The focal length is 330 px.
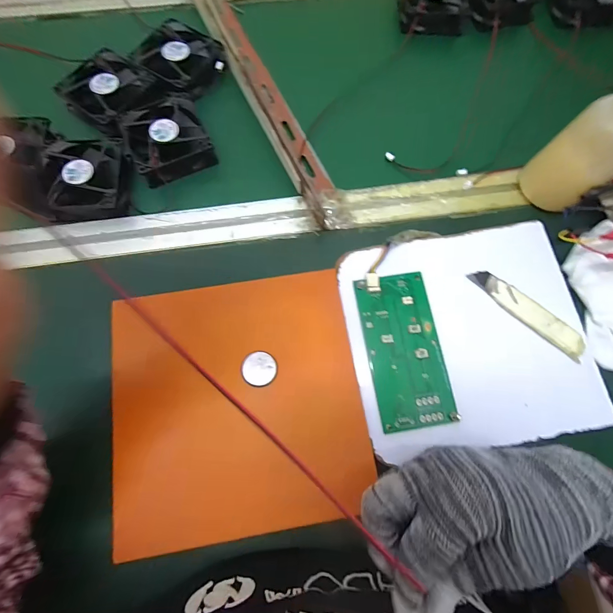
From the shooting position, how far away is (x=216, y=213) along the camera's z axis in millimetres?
343

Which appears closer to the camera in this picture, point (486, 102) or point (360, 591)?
point (360, 591)

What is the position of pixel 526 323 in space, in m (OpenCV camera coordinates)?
(0.200, 0.015, 0.297)

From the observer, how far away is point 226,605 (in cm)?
20.4

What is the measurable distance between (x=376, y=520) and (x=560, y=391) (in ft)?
0.69

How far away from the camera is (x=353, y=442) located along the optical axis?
0.864 feet

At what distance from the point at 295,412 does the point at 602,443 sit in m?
0.36

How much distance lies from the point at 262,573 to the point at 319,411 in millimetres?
118

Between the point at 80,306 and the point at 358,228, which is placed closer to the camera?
the point at 358,228

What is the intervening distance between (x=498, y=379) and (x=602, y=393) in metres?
0.09

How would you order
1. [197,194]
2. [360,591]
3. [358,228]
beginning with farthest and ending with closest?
[197,194] > [358,228] > [360,591]

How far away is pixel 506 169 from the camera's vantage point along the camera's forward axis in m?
0.36

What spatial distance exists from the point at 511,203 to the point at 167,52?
41.6cm

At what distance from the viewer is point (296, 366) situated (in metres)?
0.28

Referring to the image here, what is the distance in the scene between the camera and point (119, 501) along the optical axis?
0.25 m

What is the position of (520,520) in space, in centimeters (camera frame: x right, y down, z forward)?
(10.6, 10.6, 16.1)

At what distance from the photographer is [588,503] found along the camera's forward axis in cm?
17.1

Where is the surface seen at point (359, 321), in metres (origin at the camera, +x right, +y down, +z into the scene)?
(0.048, 0.013, 0.296)

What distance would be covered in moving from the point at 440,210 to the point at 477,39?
258 mm

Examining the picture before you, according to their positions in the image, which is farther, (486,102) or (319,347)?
(486,102)

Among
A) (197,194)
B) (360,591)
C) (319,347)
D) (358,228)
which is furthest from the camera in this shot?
(197,194)

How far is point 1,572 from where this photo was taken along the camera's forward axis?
0.672ft

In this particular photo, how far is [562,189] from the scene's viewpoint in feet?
1.04
